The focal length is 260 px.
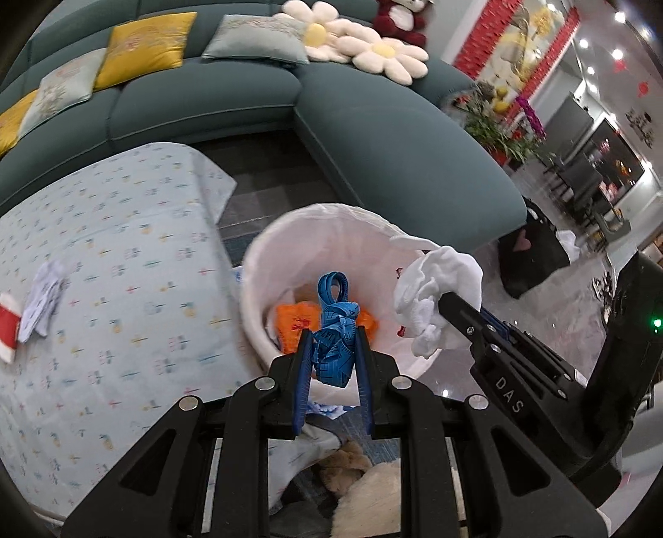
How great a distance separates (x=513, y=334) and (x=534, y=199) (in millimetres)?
3031

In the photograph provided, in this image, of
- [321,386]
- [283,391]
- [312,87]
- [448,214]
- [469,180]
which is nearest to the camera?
[283,391]

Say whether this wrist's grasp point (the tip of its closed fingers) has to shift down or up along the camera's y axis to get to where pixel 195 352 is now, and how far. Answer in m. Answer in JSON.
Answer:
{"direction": "down", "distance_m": 0.049}

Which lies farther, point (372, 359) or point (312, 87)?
point (312, 87)

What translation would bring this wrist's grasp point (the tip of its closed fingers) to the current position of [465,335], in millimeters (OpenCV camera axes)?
(80, 5, 4)

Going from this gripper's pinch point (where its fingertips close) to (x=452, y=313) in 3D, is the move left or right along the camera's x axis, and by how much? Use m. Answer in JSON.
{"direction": "right", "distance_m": 0.077}

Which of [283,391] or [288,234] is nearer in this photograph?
[283,391]

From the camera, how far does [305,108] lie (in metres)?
0.747

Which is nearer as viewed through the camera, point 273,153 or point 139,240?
point 139,240

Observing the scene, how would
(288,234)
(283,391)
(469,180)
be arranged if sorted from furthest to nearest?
(469,180), (288,234), (283,391)

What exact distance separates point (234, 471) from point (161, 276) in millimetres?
274

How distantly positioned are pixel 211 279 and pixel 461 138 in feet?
3.240

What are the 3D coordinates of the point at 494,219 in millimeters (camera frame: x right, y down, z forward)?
(496, -153, 658)

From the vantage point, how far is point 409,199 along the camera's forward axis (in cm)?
54.5

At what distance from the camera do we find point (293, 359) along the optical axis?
93 mm

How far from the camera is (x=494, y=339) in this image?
0.115m

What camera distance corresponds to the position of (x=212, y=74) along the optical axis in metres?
0.620

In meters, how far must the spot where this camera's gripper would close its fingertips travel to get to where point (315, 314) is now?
0.282

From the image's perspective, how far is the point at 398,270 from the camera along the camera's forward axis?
376 millimetres

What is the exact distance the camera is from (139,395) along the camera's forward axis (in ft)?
0.584

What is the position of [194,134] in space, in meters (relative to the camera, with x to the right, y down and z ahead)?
(-0.481, -0.469, 0.705)

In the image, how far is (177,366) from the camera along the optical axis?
20.8cm

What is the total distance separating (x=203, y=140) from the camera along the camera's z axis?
77.2 centimetres

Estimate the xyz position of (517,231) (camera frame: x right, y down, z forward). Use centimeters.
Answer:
(93.4, -19.0, 103.6)

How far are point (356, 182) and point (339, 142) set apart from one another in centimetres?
14.1

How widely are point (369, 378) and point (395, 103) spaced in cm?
97.9
